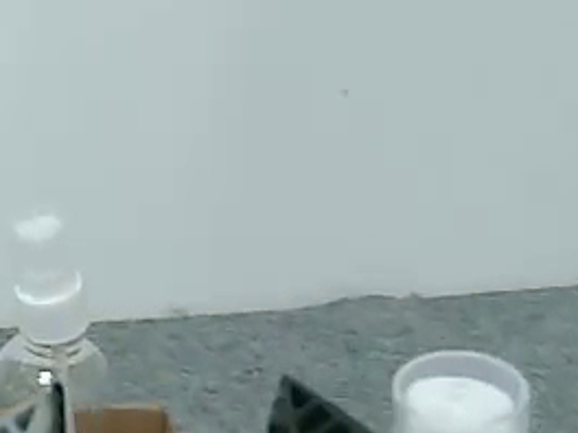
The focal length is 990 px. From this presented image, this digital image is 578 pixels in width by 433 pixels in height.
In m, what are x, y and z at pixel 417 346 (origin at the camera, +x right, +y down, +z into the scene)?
(0.073, 0.075, 0.577)

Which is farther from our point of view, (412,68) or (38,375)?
(412,68)

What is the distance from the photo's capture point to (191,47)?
0.508 m

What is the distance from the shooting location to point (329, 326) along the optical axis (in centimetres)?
58.1

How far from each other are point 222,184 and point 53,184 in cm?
9.6

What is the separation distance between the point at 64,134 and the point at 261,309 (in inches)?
6.62

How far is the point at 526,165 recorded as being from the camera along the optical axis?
631 millimetres

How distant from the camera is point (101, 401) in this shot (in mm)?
342

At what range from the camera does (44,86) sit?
483 mm

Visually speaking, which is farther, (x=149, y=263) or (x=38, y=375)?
(x=149, y=263)

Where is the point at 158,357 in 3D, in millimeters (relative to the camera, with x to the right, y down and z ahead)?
(-69, 75, 521)

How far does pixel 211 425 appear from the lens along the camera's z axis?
1.545ft

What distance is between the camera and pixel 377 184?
0.592 metres

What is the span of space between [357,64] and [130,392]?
0.716ft

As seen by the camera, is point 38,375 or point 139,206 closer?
point 38,375

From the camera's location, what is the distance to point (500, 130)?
0.612m

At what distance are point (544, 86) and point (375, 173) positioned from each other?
11.4cm

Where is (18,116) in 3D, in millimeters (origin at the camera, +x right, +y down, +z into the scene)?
(-135, -50, 483)

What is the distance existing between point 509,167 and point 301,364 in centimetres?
19.0

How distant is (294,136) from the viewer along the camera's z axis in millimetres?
555
